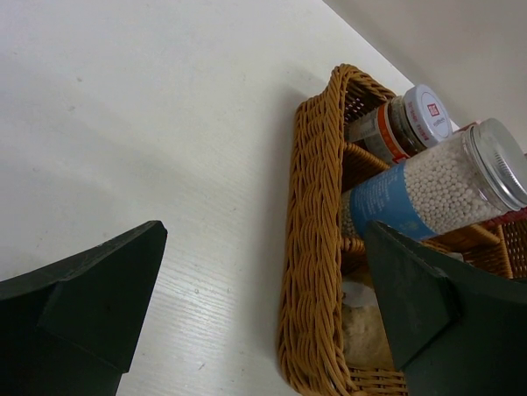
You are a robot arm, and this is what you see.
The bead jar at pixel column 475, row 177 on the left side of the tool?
no
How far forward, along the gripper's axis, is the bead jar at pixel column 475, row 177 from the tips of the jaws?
approx. 50 mm
